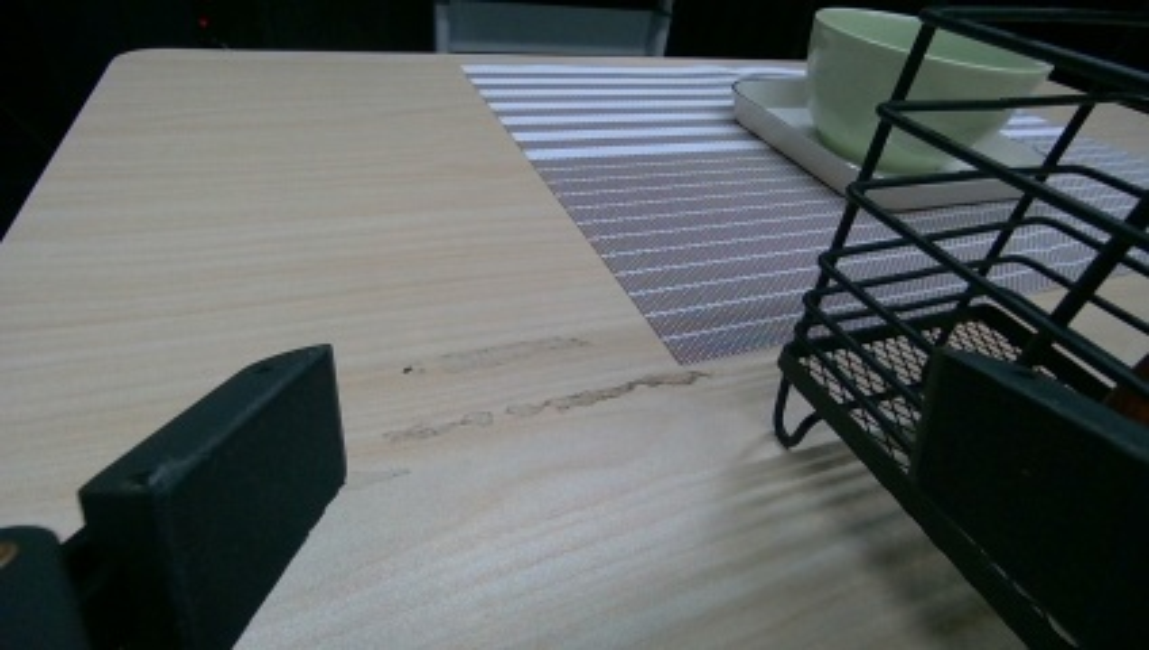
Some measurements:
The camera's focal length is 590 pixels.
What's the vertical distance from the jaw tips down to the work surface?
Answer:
The fingertips are 5.1 centimeters off the work surface.
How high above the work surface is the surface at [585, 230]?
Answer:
Measured up from the work surface, the surface at [585, 230] is at 0.0 centimeters.
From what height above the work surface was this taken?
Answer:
The camera is 12.7 centimeters above the work surface.
